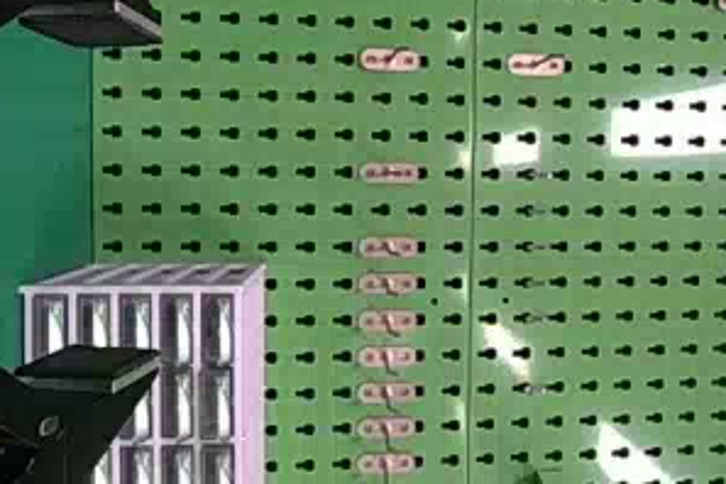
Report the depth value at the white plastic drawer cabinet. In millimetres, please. 545
